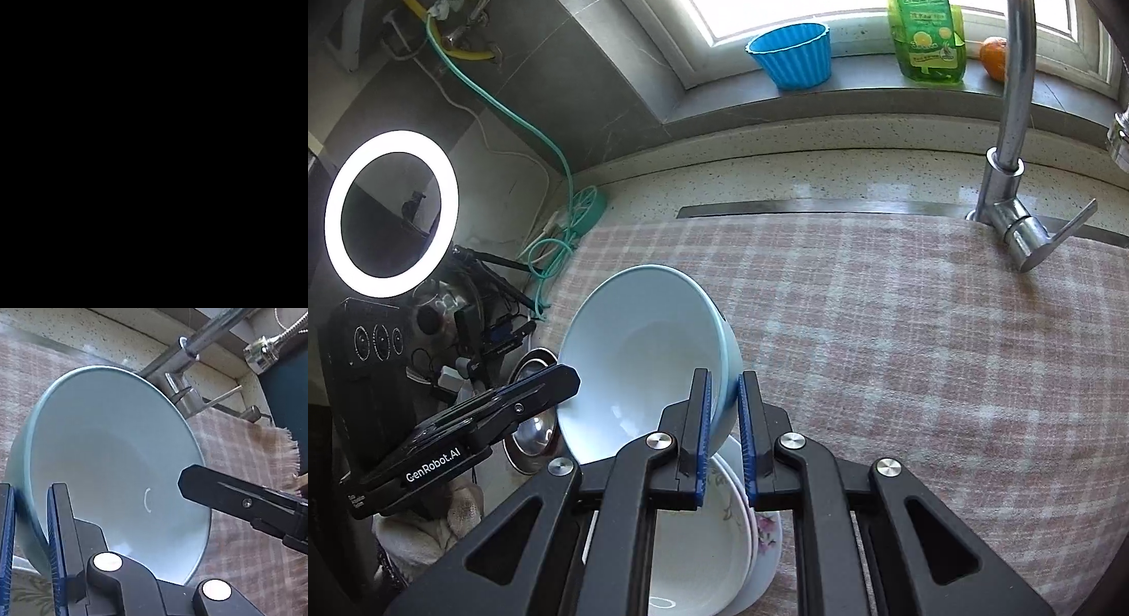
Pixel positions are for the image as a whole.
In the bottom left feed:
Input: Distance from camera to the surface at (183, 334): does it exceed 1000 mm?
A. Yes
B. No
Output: B
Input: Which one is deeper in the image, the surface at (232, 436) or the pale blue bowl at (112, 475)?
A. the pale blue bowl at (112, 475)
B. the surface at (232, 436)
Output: B
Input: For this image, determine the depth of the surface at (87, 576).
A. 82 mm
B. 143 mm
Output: A
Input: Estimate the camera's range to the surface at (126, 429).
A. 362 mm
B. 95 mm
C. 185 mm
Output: C
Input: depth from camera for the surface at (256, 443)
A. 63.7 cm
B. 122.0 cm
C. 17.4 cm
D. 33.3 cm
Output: A
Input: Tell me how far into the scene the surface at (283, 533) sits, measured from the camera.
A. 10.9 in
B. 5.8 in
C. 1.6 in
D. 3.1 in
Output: B
